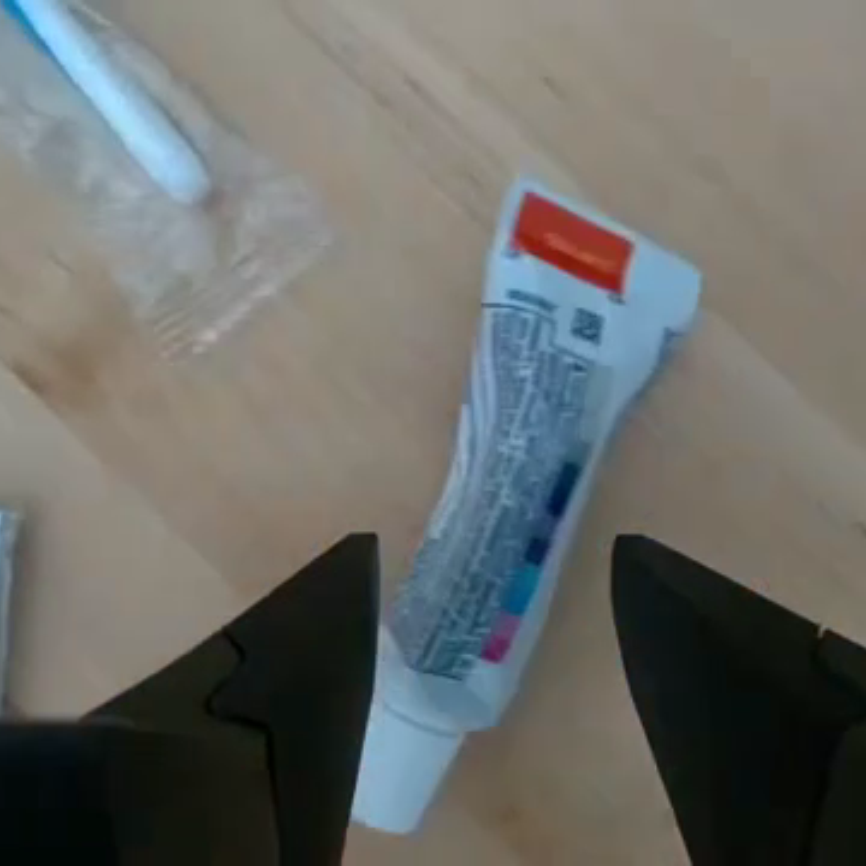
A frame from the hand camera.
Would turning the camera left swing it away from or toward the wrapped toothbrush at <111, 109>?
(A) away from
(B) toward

B

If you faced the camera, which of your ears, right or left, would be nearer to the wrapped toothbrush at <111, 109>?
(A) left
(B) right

B

